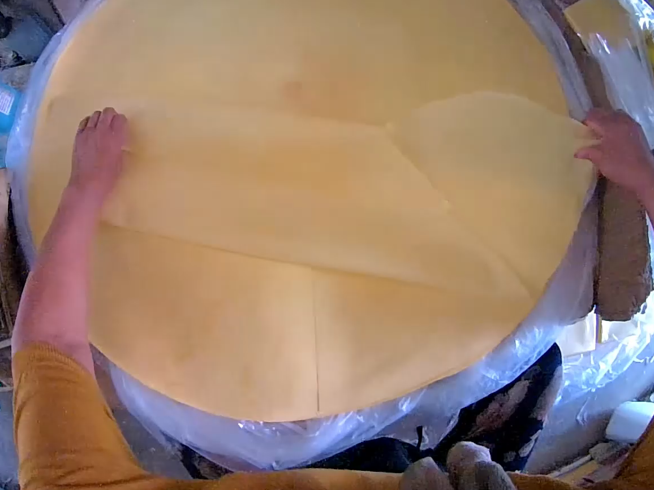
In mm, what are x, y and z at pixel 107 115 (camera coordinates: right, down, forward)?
(-277, -159, 354)

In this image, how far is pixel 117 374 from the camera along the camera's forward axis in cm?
35.7

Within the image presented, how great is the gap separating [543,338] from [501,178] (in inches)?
9.07

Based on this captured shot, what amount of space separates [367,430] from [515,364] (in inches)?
8.60

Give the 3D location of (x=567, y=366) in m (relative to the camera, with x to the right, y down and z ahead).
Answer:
(0.587, 0.309, 0.666)

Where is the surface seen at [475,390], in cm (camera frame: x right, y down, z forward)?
(20.2, 20.2, 41.7)

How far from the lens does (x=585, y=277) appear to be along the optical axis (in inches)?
16.38

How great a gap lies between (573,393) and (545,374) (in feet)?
1.493

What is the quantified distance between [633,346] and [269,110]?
3.594ft

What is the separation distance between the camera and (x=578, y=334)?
1.881 feet

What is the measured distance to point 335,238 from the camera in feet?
1.351

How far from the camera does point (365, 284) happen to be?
1.343 feet

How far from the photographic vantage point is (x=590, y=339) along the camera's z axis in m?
0.571

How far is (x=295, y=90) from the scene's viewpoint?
1.416 feet

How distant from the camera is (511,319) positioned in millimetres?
410

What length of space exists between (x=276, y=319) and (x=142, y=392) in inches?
7.64

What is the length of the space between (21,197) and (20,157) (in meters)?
0.065

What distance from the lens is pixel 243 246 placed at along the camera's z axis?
0.409 m
